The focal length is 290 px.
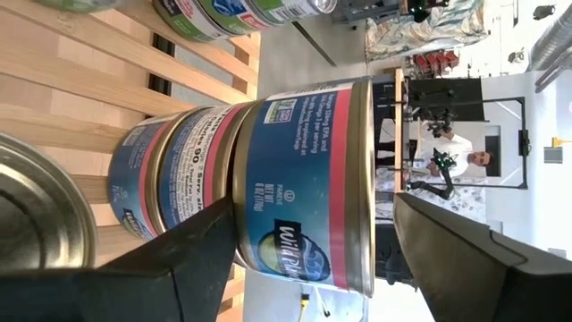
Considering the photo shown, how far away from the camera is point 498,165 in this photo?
3144mm

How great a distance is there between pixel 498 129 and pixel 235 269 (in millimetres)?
3710

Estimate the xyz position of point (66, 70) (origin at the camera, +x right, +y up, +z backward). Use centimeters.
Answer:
(-10.6, 4.3, -14.0)

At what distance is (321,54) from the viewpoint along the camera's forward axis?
3.066 metres

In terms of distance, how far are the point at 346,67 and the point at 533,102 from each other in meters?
2.148

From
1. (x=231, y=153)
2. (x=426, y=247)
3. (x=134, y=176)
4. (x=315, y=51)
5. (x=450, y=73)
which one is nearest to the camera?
(x=426, y=247)

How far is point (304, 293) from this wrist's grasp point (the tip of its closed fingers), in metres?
2.667

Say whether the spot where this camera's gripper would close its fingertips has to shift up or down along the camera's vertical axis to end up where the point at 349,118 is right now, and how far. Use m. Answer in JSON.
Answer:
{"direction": "up", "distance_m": 0.032}

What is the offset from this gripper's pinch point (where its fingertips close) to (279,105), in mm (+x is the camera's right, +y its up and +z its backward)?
(-13, 40, -7)

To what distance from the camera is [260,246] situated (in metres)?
0.105

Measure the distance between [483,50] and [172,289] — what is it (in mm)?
4542

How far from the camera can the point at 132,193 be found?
14.4 centimetres

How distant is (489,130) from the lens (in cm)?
317.2

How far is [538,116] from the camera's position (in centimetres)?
326.1

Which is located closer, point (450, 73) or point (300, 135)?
point (300, 135)

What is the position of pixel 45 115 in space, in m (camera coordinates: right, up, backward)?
(-0.113, 0.021, -0.136)

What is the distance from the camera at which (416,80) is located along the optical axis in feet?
10.736

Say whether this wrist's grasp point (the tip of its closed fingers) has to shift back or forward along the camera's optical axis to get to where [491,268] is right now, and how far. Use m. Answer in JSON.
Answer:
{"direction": "back", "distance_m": 0.048}

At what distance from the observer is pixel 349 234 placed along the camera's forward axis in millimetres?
92

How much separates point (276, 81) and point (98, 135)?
2.179 meters

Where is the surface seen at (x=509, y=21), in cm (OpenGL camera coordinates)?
(267.3, 165.5, -346.4)

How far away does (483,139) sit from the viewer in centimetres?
321.0

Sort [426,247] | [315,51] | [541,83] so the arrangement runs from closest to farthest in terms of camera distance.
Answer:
[426,247] → [315,51] → [541,83]

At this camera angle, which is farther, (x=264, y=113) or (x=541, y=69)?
(x=541, y=69)

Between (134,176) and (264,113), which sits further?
(134,176)

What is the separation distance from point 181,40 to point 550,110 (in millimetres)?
4285

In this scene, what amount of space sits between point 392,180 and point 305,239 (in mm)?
2821
